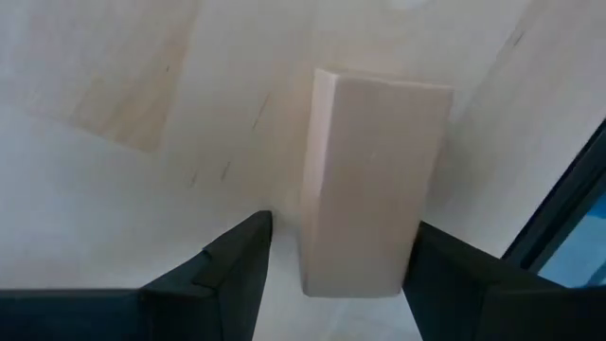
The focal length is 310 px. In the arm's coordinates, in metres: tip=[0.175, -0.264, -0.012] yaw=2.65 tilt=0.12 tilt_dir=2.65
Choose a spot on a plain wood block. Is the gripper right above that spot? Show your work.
Plain wood block: at (374, 180)
Spot straight below the gripper: (333, 226)
Offset right in the picture ≈ 0.004 m
Offset up in the picture ≈ 0.028 m
Picture right, in the arm's axes = (cos(yaw), sin(yaw)) = (cos(2.65), sin(2.65)) = (-0.882, 0.472)
Picture up, in the arm's axes = (-sin(yaw), cos(yaw)) = (-0.472, -0.882)
Move = offset right × picture right + offset up × picture up = 0.004 × (-0.882, 0.472) + 0.028 × (-0.472, -0.882) = (-0.017, -0.023) m
New position = tip + move = (0.175, -0.264) + (-0.017, -0.023) = (0.158, -0.287) m
Distance to move = √((-0.017)² + (-0.023)²) = 0.029 m
Lined up (within 0.02 m)? 0.029 ≥ 0.02, so no
